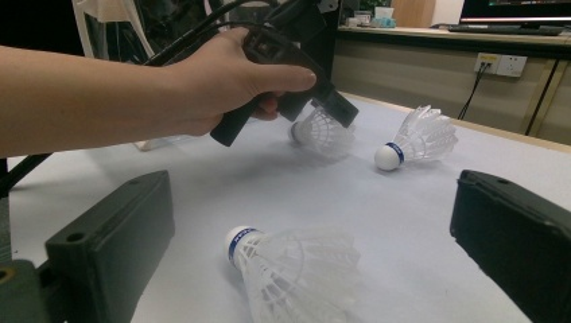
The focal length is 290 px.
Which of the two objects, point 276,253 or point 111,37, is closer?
point 276,253

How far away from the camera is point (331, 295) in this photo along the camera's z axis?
165 mm

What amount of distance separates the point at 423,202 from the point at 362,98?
362mm

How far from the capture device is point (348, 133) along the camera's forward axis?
1.075 feet

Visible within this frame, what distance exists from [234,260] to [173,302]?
4.1cm

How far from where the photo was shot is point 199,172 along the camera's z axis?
0.962ft

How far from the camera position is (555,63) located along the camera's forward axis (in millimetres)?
1108

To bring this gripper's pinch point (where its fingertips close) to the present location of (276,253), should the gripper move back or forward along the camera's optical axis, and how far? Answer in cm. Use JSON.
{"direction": "forward", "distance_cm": 3.6}

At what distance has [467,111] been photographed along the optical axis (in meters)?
1.382

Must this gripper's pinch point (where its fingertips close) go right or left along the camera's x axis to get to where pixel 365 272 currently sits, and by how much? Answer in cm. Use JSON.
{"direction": "right", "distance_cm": 4.2}

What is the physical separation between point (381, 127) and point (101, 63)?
1.110ft

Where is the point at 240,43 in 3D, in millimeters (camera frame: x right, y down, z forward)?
(-38, -103, 254)

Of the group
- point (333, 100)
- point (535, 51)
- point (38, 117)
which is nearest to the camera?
point (38, 117)

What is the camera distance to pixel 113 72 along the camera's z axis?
20.3 cm

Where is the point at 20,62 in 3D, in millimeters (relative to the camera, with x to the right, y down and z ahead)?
(-162, -61, 178)

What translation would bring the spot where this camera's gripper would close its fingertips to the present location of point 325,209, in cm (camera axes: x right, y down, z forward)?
(2.5, 3.1, 12.8)

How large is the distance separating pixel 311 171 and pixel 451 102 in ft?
4.616

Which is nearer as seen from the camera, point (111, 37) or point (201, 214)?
point (201, 214)

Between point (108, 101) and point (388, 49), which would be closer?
point (108, 101)

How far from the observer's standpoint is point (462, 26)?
1.441 meters

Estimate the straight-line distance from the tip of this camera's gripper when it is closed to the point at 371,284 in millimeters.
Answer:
100

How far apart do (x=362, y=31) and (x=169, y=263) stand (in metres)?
1.754

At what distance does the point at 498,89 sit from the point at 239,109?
1421 mm

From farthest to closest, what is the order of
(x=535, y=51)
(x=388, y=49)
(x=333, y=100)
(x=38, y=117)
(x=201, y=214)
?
(x=388, y=49) > (x=535, y=51) > (x=333, y=100) > (x=201, y=214) > (x=38, y=117)

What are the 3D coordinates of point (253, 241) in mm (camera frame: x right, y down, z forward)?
(-17, 45, 164)

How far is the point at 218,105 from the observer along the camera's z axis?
237 millimetres

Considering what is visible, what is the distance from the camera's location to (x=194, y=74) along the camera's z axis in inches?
8.77
